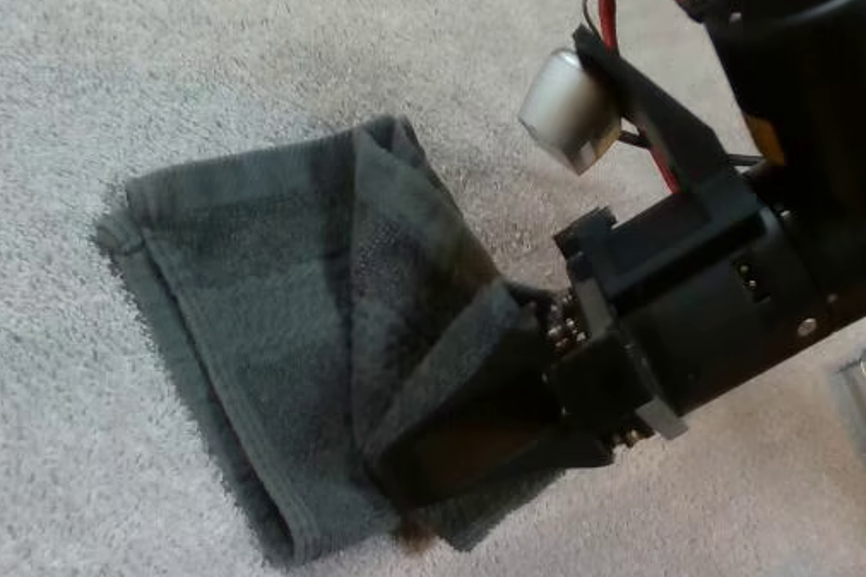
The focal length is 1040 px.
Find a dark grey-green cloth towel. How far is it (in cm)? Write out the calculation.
Location: (315, 286)
Endpoints: (183, 397), (476, 240)
Apparent size = √((476 - 183)² + (397 - 240)²) = 332 px
Physical size ≈ 11.8 cm
Distance = focal length × physical size / apparent size = 1040 × 11.8 / 332 = 37.0 cm
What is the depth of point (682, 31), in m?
0.581
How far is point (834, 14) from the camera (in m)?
0.227
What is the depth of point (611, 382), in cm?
26.2
